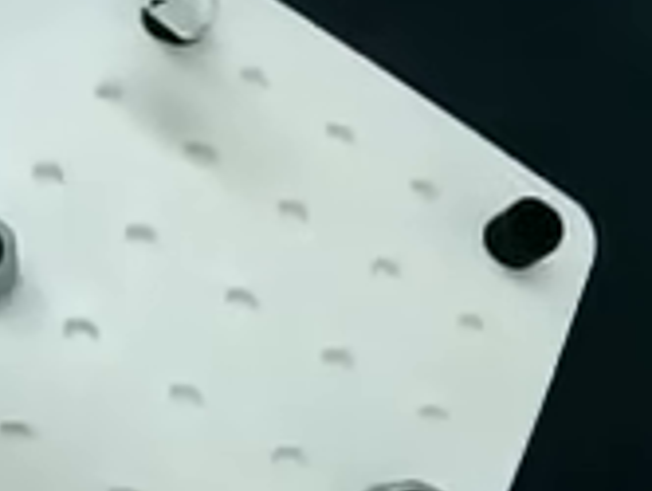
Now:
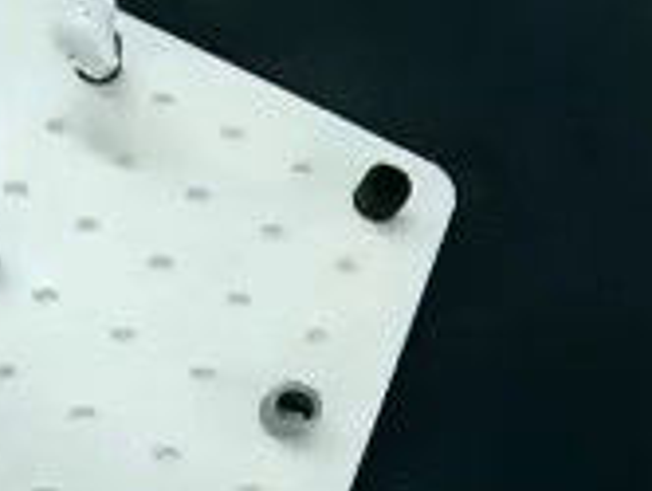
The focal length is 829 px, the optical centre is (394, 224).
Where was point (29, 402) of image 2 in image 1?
[49, 475]
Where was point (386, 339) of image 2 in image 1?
[513, 424]
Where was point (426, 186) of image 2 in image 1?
[572, 231]
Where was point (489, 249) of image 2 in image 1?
[617, 306]
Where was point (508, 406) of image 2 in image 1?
out of view
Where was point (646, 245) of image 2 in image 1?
out of view
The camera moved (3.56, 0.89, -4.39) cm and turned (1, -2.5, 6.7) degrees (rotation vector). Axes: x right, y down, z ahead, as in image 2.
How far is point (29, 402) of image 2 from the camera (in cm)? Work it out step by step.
In image 1: (49, 475)
Lens distortion: too large to triangulate
Depth by eye ≈ 16.4 cm
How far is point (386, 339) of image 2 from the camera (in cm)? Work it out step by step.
In image 1: (513, 424)
Lens distortion: small
Corrected for the turn = (513, 424) rotated by (-1, 2.5, -6.7) degrees = (574, 423)
Parallax in x = 574 − 386 = 188 px
Pixels from centre = 574 − 394 = 180 px
Depth = (focal length × move right − pixels from centre × move ahead) ÷ parallax = (829 × 3.56 − 180 × (-4.39)) ÷ 188 = (2951.24 − (-790.2)) ÷ 188 = 3741.44 ÷ 188 = 19.9 cm
